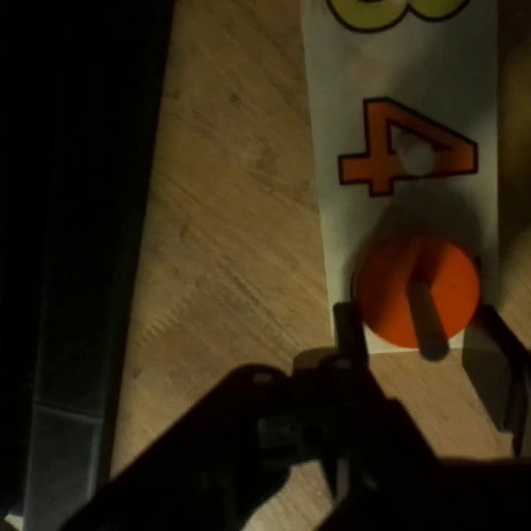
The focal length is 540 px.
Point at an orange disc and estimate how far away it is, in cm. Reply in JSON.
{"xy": [419, 259], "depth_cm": 15.6}
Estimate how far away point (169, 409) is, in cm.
20.5
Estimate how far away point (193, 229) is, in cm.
18.3
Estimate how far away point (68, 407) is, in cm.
19.5
